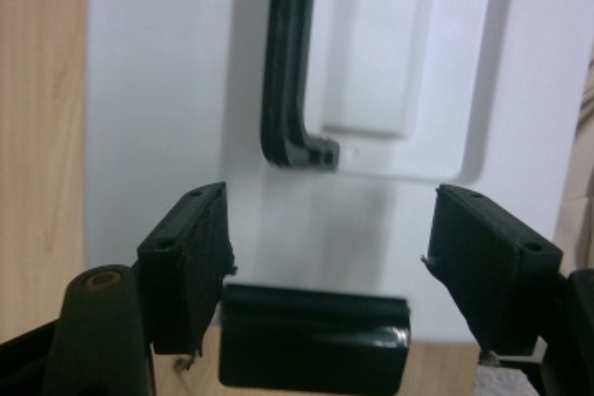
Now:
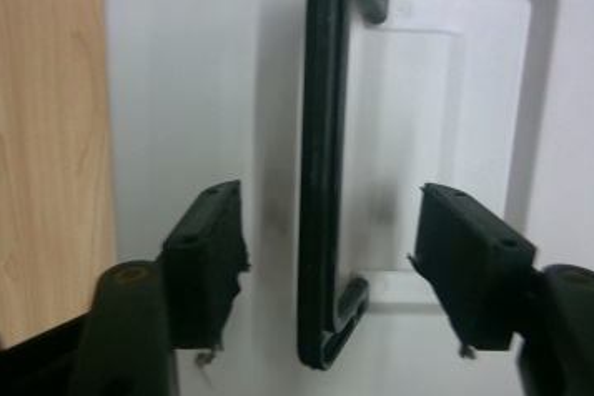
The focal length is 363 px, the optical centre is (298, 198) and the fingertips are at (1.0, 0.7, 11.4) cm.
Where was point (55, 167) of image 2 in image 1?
[29, 86]
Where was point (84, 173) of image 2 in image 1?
[59, 94]
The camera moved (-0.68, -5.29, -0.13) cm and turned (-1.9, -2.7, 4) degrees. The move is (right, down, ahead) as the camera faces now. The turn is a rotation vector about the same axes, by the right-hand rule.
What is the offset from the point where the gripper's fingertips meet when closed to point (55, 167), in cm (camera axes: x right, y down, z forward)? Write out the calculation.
Match in image 1: (29, 86)
Lens distortion: small
With the camera's turn undone = (29, 86) rotated by (1.9, 2.7, -4) degrees = (45, 95)
Shift in y = 95 - 167 = -72 px
Pixels from centre = 95 - 198 = -103 px
Depth = (focal length · move down - pixels from centre · move ahead) / shift = (363 · (-5.29) - (-103) · (-0.13)) / (-72) = (-1920.27 - 13.39) / (-72) = -1933.66 / (-72) = 26.9 cm
Right of the camera ≈ -18.2 cm
Down from the camera ≈ -2.3 cm
Offset = (right, down, depth) - fingertips = (-18.2, -2.3, 26.9) - (1.0, 0.7, 11.4) = (-19.2, -3.0, 15.5) cm
Between the fingers? no
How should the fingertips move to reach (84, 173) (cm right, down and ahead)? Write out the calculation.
Match in image 1: (59, 94)
Lens distortion: small
With the camera's turn undone = (59, 94) rotated by (1.9, 2.7, -4) degrees = (74, 100)
Shift in y = 100 - 173 = -73 px
Pixels from centre = 100 - 198 = -98 px
Depth = (focal length · move down - pixels from centre · move ahead) / shift = (363 · (-5.29) - (-98) · (-0.13)) / (-73) = (-1920.27 - 12.74) / (-73) = -1933.01 / (-73) = 26.5 cm
Right of the camera = (x - centre x) · depth / focal length = (84 - 298) · 26.5 / 363 = -15.6 cm
Down from the camera = (y - centre y) · depth / focal length = (173 - 198) · 26.5 / 363 = -1.8 cm
Offset = (right, down, depth) - fingertips = (-15.6, -1.8, 26.5) - (1.0, 0.7, 11.4) = (-16.6, -2.5, 15.1) cm
Between the fingers? no
